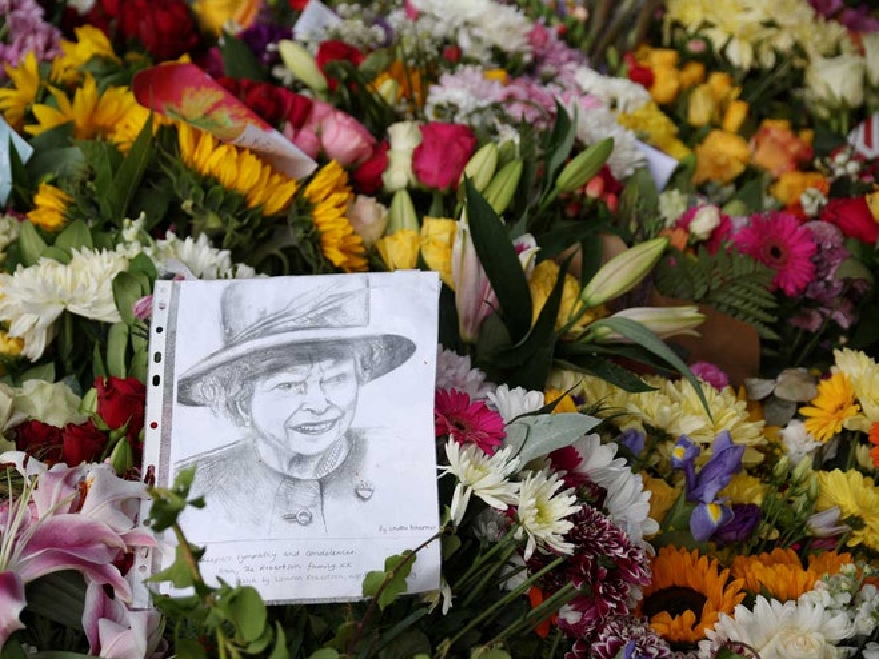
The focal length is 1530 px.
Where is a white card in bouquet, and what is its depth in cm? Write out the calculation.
Position in the image: (299, 426)
Endpoints: (267, 279), (339, 599)
Size in pixels = √((339 − 267)² + (599 − 279)²) = 328 px
True size ≈ 25.2 cm
Distance from the camera = focal length × true size ÷ size in pixels = 1530 × 25.2 ÷ 328 = 117.5 cm
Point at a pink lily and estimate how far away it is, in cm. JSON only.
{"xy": [32, 546], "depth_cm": 107.8}
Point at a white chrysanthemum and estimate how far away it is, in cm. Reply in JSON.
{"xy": [786, 650], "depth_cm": 116.3}
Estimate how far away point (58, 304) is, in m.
1.318
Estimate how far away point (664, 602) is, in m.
1.258
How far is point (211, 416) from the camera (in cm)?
117.6
